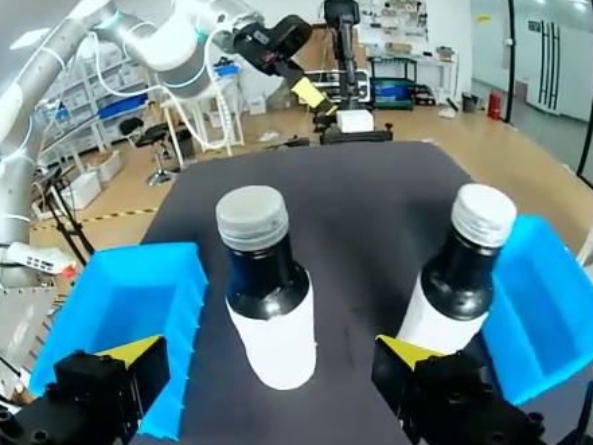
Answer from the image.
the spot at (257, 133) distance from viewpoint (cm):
313
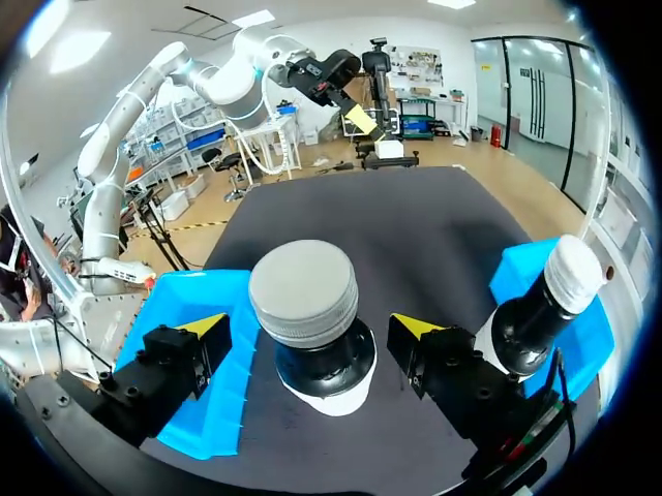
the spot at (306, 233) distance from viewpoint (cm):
42
